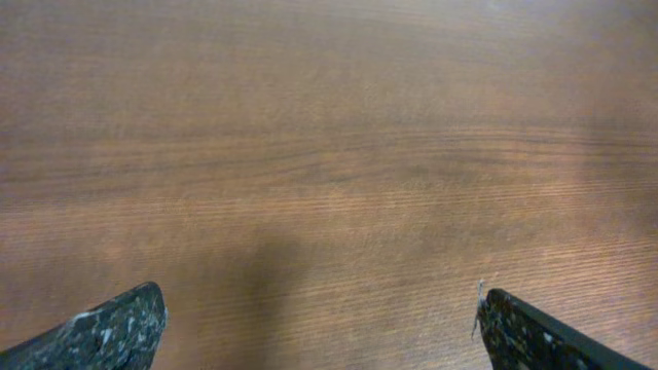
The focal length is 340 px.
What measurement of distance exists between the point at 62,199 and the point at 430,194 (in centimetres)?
19.0

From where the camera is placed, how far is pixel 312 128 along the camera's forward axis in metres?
0.211

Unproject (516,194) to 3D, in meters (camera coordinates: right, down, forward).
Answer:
(0.123, 0.006, 0.219)

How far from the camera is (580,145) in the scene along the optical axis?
267 millimetres

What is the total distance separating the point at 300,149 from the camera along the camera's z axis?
0.653ft

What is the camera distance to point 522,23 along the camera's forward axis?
38.0cm

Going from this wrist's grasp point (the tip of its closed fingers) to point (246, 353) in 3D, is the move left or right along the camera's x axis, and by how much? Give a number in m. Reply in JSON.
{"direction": "left", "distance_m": 0.033}

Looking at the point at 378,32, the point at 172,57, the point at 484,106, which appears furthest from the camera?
the point at 378,32

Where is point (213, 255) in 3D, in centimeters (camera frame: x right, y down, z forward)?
(-5.3, 3.2, 15.2)

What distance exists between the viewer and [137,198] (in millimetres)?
159

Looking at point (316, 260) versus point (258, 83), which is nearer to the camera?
point (316, 260)

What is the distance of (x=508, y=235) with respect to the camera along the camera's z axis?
0.198 metres

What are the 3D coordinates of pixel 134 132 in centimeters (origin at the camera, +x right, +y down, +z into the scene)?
(-10.6, -2.9, 18.0)

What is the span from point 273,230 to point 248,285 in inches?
1.16

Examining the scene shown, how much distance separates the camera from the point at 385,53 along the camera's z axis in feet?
0.912

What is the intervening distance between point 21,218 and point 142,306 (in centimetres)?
10.6

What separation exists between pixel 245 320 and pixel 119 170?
0.098 meters

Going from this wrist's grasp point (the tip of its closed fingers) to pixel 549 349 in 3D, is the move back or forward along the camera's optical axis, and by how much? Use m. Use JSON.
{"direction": "back", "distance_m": 0.026}

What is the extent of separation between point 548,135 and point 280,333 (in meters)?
0.254

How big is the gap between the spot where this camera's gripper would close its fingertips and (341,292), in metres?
0.063

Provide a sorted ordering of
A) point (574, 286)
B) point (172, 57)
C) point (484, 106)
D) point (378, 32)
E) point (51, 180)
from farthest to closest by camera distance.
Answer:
point (378, 32) > point (484, 106) > point (172, 57) > point (574, 286) > point (51, 180)

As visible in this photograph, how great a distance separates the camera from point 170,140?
0.182 meters

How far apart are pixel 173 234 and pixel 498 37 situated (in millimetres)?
360

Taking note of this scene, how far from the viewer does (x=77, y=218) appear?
5.82 inches

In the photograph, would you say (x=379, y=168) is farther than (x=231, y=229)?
Yes

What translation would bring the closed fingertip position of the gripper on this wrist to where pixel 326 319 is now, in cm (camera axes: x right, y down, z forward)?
(-0.1, 2.5, 5.2)
